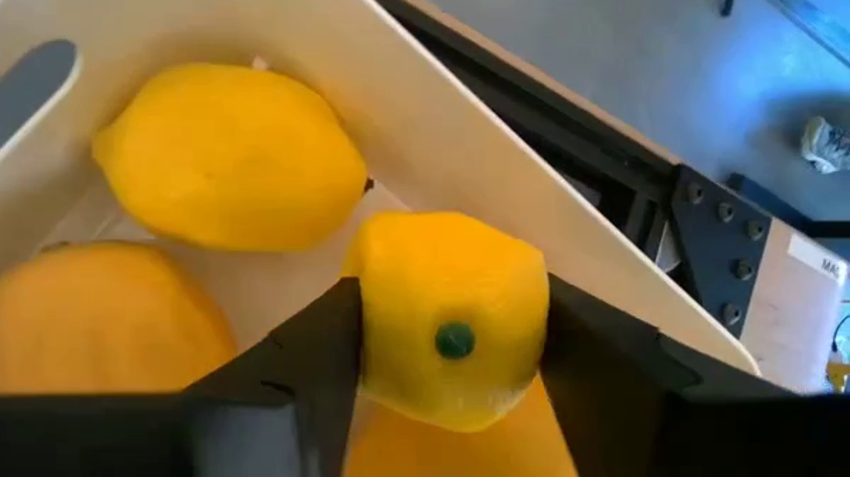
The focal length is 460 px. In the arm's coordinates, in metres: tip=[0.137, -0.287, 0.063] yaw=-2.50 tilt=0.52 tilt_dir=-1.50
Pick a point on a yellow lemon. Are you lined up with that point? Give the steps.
Yellow lemon: at (455, 327)
Spot straight below the gripper: (440, 300)
Gap right in the picture ~ -0.007 m, ignoring height (the point only appears right of the landing spot because of the viewpoint)
Gap up in the picture ~ -0.002 m
Picture right, in the arm's axes = (cos(yaw), sin(yaw)) = (cos(-2.50), sin(-2.50)) = (-0.801, -0.598)
Picture up, in the arm's axes = (-sin(yaw), cos(yaw)) = (0.598, -0.801)
Move = gap right * picture right + gap up * picture up = -0.007 * (-0.801, -0.598) + (-0.002) * (0.598, -0.801) = (0.004, 0.006) m
New position = tip + move = (0.137, -0.287) + (0.004, 0.006) = (0.141, -0.281) m
Length of the move = sqrt(0.004**2 + 0.006**2) = 0.007 m
Lined up (within 0.02 m)? 0.007 < 0.02, so yes
